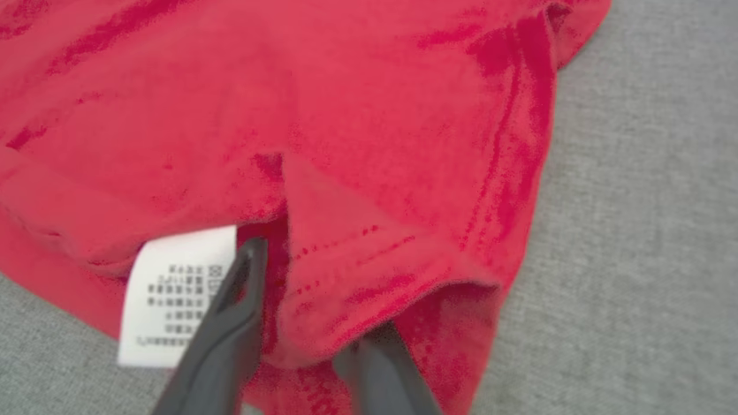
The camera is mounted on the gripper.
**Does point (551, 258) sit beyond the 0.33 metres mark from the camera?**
No.

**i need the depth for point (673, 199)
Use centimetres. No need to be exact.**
About 14 centimetres.

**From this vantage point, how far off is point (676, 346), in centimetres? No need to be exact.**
12 centimetres from the camera.

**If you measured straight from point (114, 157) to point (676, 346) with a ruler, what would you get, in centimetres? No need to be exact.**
20 centimetres

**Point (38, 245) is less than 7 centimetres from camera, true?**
No.

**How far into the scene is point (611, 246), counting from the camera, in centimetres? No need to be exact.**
Somewhere near 13 centimetres.

